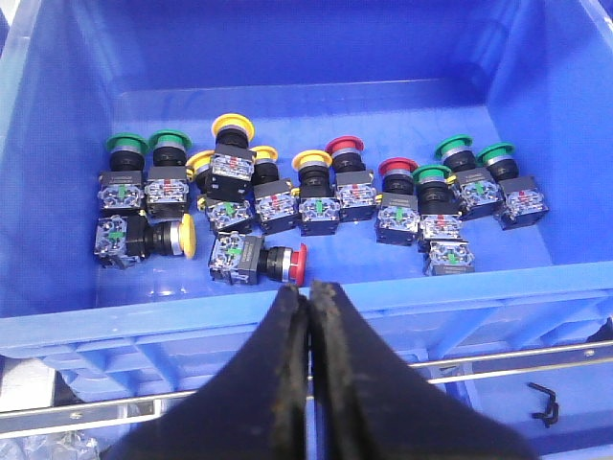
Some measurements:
Question: How far away from the viewer does the spot at (49, 259) sit in millimeters? Roughly is fine.
Answer: 305 mm

Question: From this vantage point, how far off is the spot at (39, 37) in millimeters? Roughly is fine.
Answer: 322 mm

Question: Give the 3D distance separating the spot at (539, 23) and the spot at (454, 77). Use millimeters. Roughly is fine.
Answer: 129 mm

Question: Tell me if the spot at (539, 23) is nearer to the camera than 200 mm. (Y/N)
Answer: N

